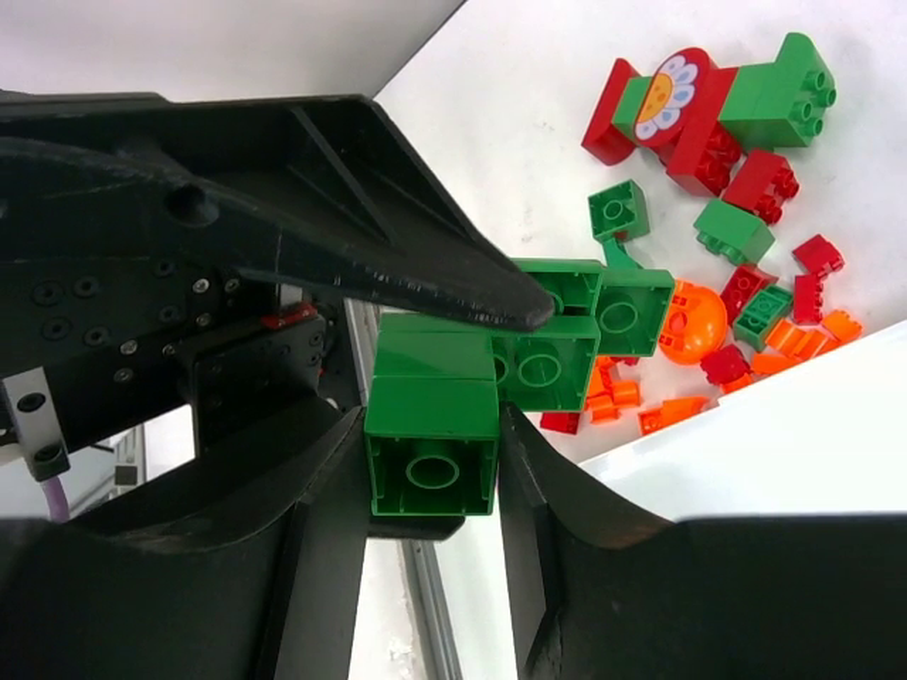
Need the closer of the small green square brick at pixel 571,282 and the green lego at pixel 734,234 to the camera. small green square brick
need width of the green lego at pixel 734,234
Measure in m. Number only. 0.025
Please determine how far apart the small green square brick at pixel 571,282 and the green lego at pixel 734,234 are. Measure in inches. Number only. 7.3
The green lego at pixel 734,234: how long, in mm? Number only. 41
